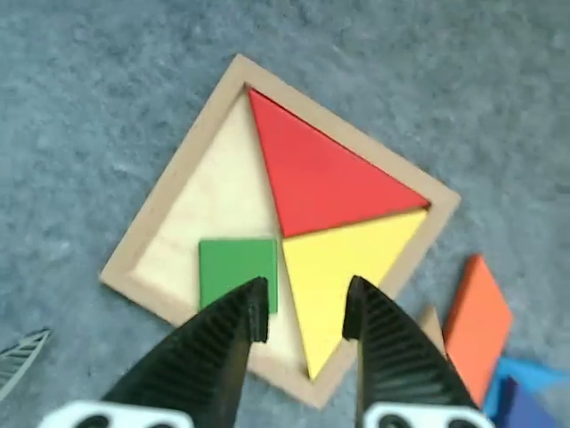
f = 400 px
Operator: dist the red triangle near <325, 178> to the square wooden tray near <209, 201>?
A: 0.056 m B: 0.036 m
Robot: A
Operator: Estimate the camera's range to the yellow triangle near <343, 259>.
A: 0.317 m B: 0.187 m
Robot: B
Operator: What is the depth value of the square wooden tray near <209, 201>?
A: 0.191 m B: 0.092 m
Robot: A
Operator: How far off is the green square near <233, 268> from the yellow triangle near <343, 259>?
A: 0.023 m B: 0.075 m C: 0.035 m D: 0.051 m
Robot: D
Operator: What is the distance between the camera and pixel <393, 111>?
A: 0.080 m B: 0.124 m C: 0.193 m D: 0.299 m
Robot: C
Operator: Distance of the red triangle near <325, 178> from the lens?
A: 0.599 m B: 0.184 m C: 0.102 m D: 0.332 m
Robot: B
